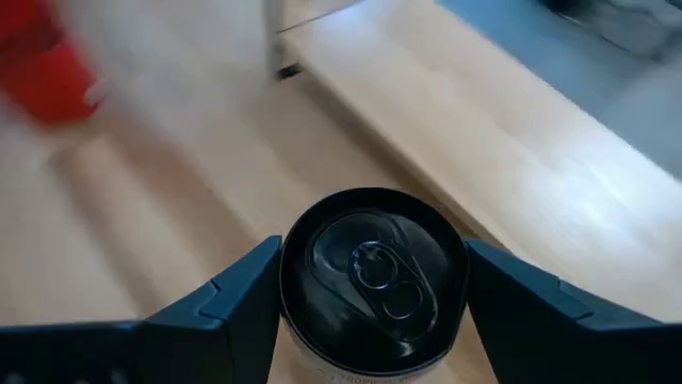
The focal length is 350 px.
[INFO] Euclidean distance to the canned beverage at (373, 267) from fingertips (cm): 1.5
